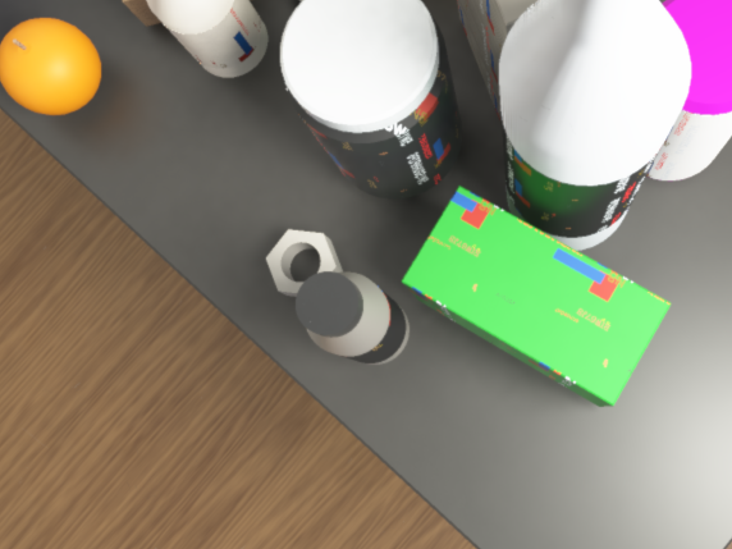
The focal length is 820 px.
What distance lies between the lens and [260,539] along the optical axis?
1.163m

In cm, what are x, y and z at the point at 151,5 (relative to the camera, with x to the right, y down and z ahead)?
(-12.4, -15.6, 48.7)

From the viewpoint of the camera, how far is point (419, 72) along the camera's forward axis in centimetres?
39.0

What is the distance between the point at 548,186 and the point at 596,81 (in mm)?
91

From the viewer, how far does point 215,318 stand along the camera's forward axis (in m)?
1.229

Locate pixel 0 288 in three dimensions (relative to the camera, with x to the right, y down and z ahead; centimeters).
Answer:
(-55.2, 2.1, 130.0)

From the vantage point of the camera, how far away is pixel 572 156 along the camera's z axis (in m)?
0.317

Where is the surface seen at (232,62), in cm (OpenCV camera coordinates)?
(-8.6, -13.7, 53.7)

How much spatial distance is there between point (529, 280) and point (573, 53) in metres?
0.166

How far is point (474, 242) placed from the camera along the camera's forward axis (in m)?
0.430

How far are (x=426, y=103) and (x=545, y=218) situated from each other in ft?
0.290

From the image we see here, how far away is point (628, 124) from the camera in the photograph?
0.986ft

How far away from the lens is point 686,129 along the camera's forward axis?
15.80 inches

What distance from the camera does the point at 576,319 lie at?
41.4 cm

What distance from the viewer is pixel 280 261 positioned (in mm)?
508
